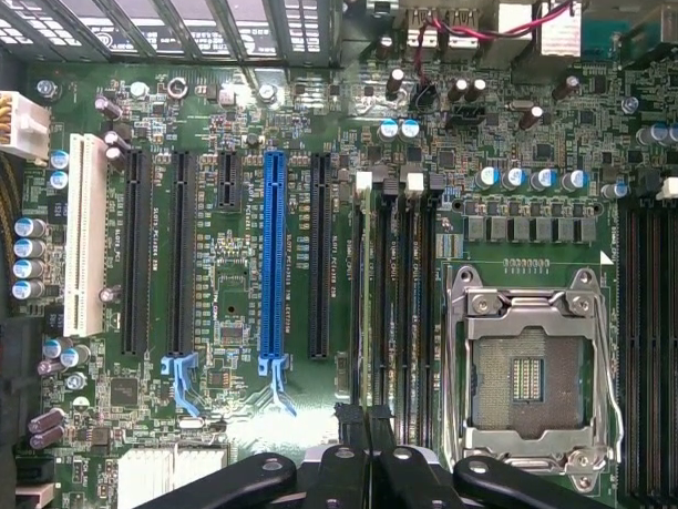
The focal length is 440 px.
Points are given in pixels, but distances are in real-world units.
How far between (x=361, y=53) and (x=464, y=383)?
158 millimetres

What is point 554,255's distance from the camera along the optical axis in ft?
0.659

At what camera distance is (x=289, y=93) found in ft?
0.661

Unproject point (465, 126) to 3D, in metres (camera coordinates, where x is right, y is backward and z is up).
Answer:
(0.059, -0.203, 0.059)

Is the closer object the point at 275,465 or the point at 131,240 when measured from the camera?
the point at 275,465

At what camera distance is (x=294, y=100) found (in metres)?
0.201

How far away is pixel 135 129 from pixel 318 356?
0.435 ft

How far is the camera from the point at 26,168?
0.643ft

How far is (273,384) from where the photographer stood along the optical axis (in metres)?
0.188

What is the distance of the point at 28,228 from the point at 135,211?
47 mm

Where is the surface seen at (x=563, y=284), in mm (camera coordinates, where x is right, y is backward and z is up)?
(104, -200, -14)

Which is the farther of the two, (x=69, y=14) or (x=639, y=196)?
(x=639, y=196)

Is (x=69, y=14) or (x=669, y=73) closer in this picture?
(x=69, y=14)

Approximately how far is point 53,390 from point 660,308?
0.919ft

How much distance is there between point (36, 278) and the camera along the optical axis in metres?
0.193

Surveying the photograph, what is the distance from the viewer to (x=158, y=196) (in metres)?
0.198

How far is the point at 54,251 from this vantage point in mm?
195

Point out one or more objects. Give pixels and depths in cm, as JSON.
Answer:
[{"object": "socket", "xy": [532, 374], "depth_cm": 19.6}]
